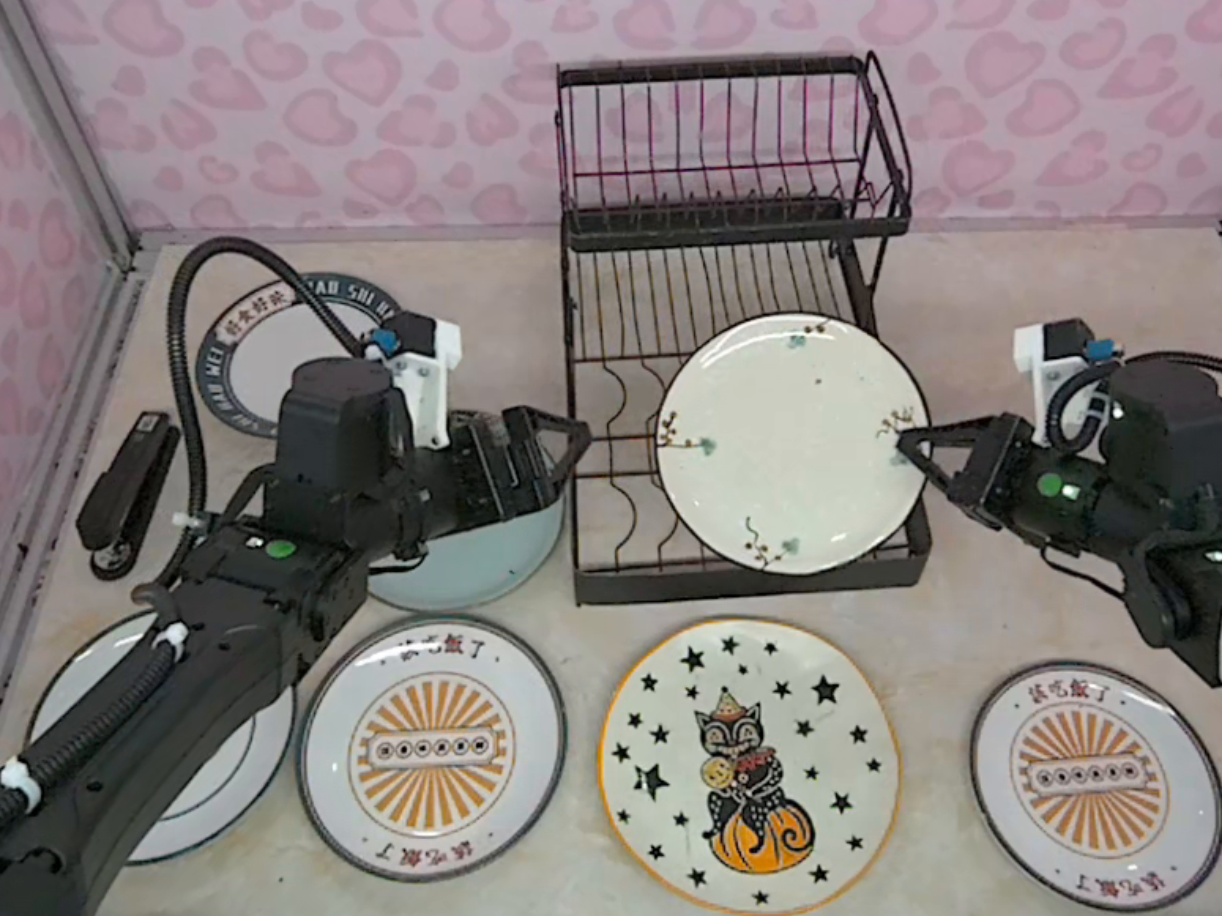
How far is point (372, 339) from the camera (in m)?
0.755
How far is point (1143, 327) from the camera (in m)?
1.151
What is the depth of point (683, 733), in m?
0.888
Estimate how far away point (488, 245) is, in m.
1.231
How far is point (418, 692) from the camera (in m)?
0.913
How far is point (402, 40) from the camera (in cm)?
108.8
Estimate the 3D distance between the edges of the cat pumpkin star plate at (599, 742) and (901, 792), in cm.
22.1
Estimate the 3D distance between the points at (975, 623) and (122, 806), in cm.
68.5
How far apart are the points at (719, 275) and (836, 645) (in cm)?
39.2
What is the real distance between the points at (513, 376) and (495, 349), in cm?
4.0
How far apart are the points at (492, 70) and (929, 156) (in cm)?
45.0
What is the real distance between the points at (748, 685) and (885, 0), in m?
0.611
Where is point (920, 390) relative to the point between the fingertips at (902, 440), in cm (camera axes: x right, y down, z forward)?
1.4, -3.6, 0.8
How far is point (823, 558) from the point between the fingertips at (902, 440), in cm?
10.4
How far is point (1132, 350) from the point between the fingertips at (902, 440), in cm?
16.5
